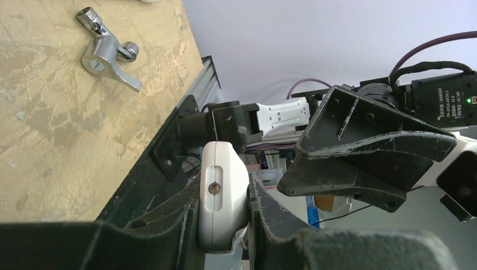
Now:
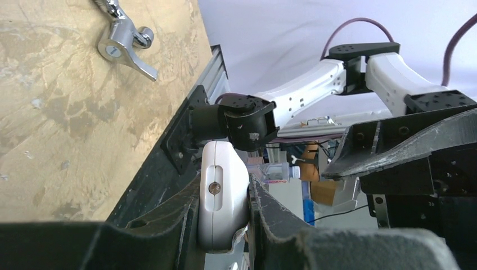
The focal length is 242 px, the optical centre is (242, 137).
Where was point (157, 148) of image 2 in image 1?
[145, 156]
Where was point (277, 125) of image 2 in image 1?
[261, 128]
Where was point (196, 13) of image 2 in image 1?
[185, 27]
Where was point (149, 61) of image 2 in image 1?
[135, 73]
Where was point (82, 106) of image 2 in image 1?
[67, 117]
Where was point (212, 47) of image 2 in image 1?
[204, 58]
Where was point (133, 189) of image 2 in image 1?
[119, 195]
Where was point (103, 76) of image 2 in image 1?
[88, 88]
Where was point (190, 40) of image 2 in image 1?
[179, 53]
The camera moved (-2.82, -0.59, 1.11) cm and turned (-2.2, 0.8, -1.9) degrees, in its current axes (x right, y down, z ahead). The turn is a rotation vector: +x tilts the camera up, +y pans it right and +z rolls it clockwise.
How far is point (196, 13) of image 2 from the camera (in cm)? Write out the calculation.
In image 1: (185, 27)
Lens distortion: small
With the camera's turn undone = (185, 27) rotated by (2.2, -0.8, 1.9) degrees = (184, 13)
Disparity in x = 184 - 196 = -12 px
Pixels from centre = 184 - 242 = -58 px
Depth = (focal length * move right - pixels from centre * move ahead) / disparity = (242 * (-2.82) - (-58) * 1.11) / (-12) = (-682.44 - (-64.38)) / (-12) = -618.06 / (-12) = 51.5 cm
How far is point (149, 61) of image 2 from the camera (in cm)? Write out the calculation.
In image 1: (135, 73)
Lens distortion: small
With the camera's turn undone = (135, 73) rotated by (2.2, -0.8, 1.9) degrees = (132, 59)
Disparity in x = 132 - 149 = -17 px
Pixels from centre = 132 - 242 = -110 px
Depth = (focal length * move right - pixels from centre * move ahead) / disparity = (242 * (-2.82) - (-110) * 1.11) / (-17) = (-682.44 - (-122.1)) / (-17) = -560.34 / (-17) = 33.0 cm
